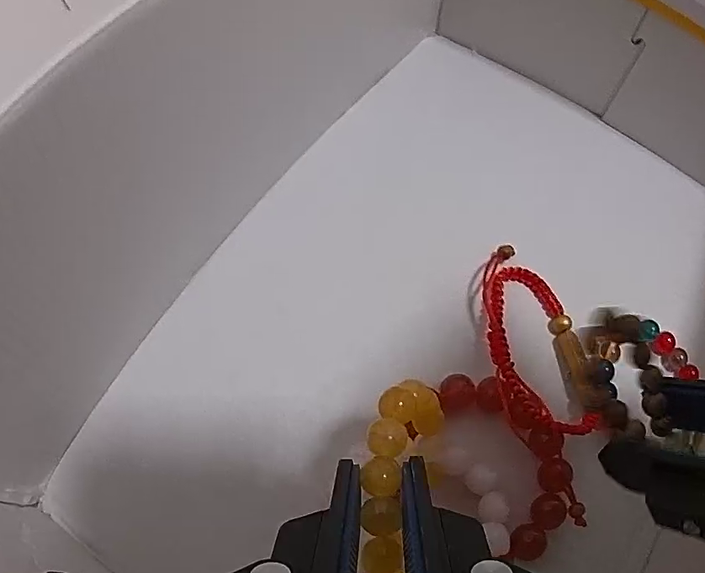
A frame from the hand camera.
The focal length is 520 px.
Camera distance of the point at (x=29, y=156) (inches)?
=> approx. 4.2 inches
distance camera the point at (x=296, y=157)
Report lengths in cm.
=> approx. 23.5 centimeters
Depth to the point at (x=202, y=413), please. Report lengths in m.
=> approx. 0.184 meters
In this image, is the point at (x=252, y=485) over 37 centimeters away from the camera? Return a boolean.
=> false
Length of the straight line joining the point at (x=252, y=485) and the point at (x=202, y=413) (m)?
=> approx. 0.033 meters
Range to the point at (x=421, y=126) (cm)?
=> approx. 25.2 centimeters
